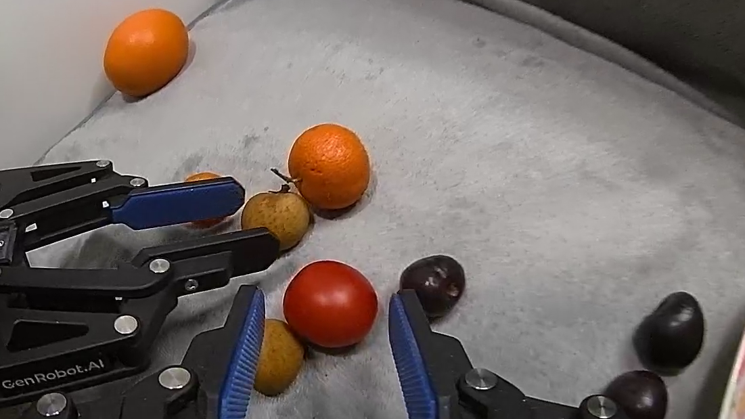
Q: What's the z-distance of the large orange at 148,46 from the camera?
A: 281 mm
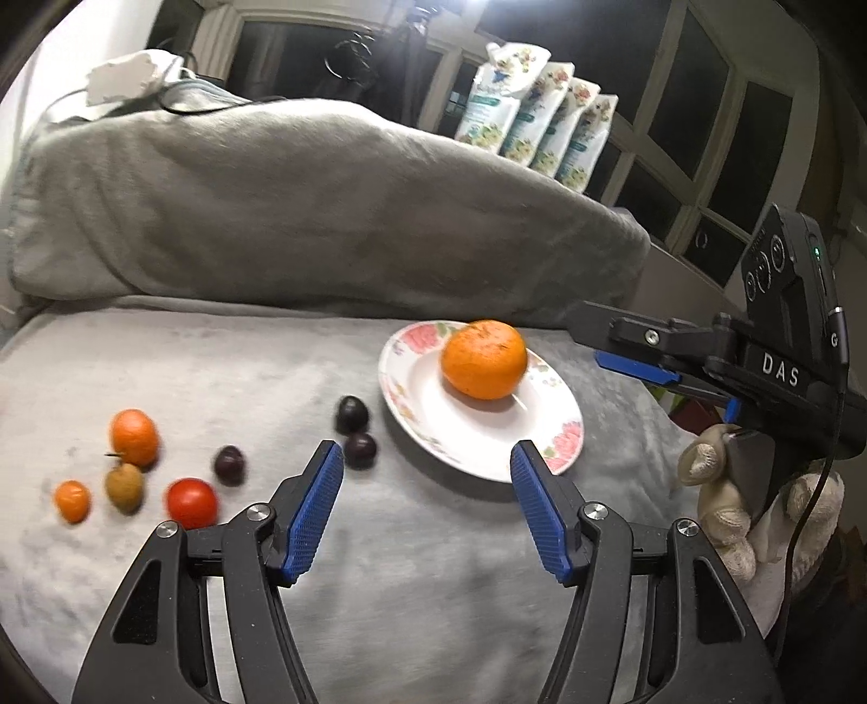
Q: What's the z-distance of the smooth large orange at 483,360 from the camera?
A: 256 mm
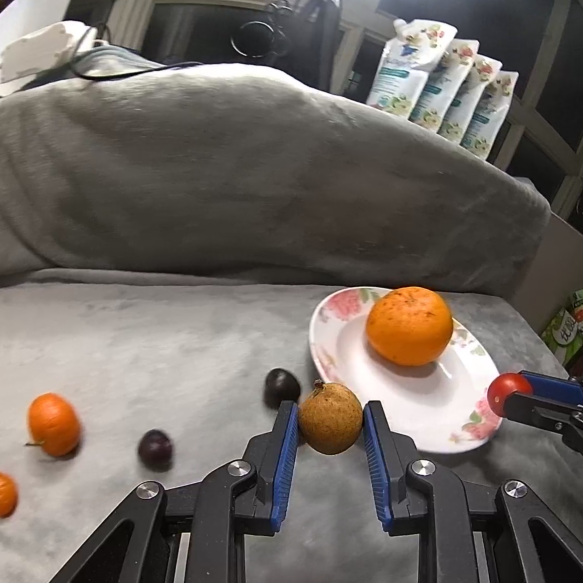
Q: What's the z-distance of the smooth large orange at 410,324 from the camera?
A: 230 mm
